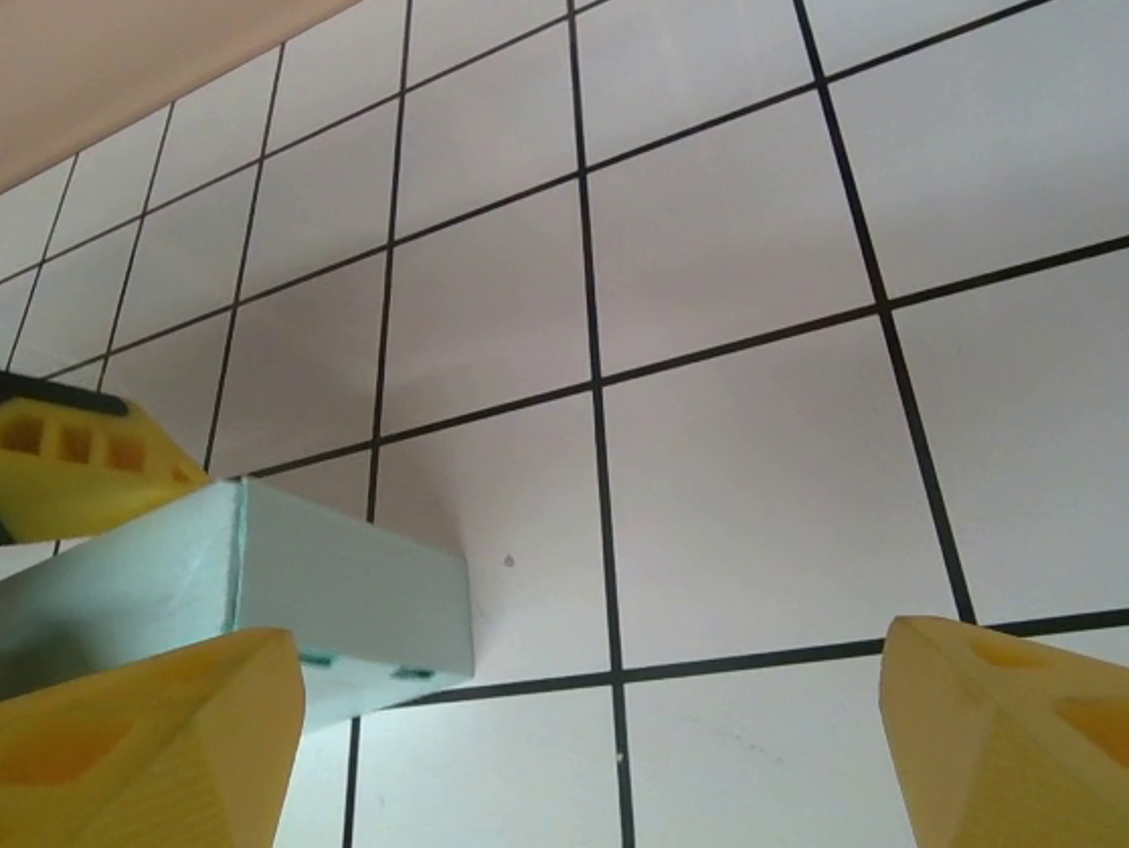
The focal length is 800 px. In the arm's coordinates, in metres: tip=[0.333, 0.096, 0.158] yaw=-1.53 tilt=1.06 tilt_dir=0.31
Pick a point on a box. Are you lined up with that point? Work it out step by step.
Box: at (249, 585)
Going straight down, the gripper lands at: (839, 758)
Offset right in the picture ≈ -0.114 m
Offset up in the picture ≈ 0.037 m
Picture right, in the arm's axes = (cos(yaw), sin(yaw)) = (cos(-1.53), sin(-1.53)) = (0.041, -0.999)
Picture up, in the arm's axes = (-sin(yaw), cos(yaw)) = (0.999, 0.041)
Move = offset right × picture right + offset up × picture up = -0.114 × (0.041, -0.999) + 0.037 × (0.999, 0.041) = (0.032, 0.115) m
New position = tip + move = (0.333, 0.096) + (0.032, 0.115) = (0.365, 0.211) m
Length of the move = √(0.032² + 0.115²) = 0.119 m
Lined up (within 0.02 m)? 0.119 ≥ 0.02, so no
